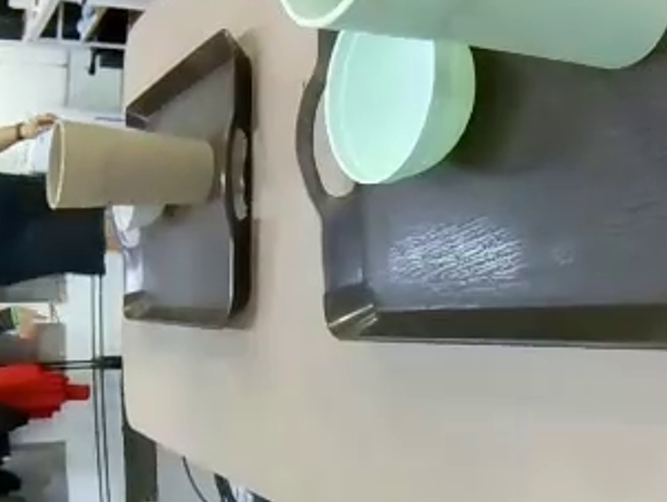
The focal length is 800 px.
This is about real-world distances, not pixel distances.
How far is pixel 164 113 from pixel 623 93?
0.71 metres

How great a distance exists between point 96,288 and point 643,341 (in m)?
4.27

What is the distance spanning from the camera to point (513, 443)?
42.7 centimetres

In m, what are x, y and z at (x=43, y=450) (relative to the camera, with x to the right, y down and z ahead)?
(-1.594, 1.056, 4.081)

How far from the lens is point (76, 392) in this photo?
4111 mm

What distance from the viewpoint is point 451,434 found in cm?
47.4

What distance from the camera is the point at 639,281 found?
1.139ft

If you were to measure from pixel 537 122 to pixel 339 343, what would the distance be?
0.25 metres

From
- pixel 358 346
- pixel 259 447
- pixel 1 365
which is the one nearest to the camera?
pixel 358 346

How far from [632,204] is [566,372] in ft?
0.31

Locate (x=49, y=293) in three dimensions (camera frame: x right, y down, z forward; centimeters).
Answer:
(-155.6, 21.3, 420.4)

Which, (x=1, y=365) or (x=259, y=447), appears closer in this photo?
(x=259, y=447)

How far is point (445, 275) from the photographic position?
47.2 cm

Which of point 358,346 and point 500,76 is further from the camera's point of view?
point 358,346

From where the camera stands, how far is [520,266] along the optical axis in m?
0.42

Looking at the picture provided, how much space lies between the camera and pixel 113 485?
4.31 m

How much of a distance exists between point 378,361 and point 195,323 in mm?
307

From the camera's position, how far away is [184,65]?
85.0cm

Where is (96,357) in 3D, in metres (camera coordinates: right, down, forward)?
(-1.325, 0.574, 4.303)

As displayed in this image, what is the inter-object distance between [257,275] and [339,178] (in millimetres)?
186

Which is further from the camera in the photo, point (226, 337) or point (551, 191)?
point (226, 337)

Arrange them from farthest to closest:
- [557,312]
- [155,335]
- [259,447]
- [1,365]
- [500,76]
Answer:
[1,365]
[155,335]
[259,447]
[500,76]
[557,312]

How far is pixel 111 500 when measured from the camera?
4293 millimetres
